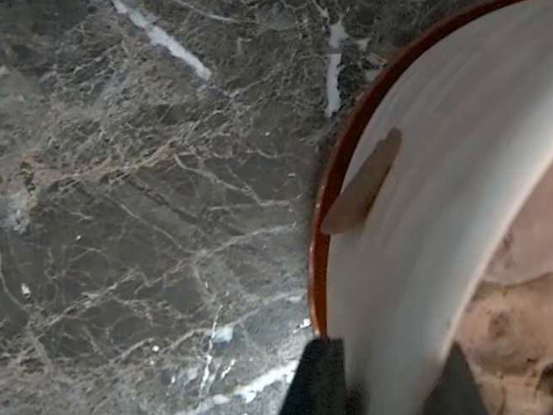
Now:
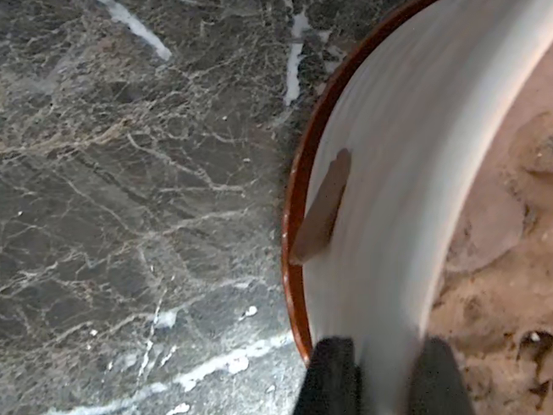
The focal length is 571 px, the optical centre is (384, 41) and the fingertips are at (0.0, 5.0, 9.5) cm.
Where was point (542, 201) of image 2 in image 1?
out of view
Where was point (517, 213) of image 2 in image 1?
out of view
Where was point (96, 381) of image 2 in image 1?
[161, 394]
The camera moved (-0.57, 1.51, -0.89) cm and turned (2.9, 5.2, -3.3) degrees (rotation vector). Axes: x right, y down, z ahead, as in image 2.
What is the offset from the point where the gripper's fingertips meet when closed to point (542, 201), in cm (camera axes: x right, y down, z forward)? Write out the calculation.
Same point in image 1: out of view, so can't triangulate
Depth by eye ~ 13.4 cm
Right of the camera ~ 3.7 cm
Down from the camera ~ 3.5 cm
From the fingertips = (right, down, depth) - fingertips = (3.7, 3.5, 13.4) - (0.0, 5.0, 9.5) = (3.7, -1.5, 3.9) cm
Between the fingers? no
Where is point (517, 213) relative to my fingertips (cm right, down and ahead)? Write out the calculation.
Same point in image 1: out of view, so can't triangulate
Depth by eye ~ 13.3 cm
Right of the camera ~ 3.1 cm
Down from the camera ~ 3.7 cm
From the fingertips = (right, down, depth) - fingertips = (3.1, 3.7, 13.3) - (0.0, 5.0, 9.5) = (3.1, -1.3, 3.8) cm
Between the fingers? no
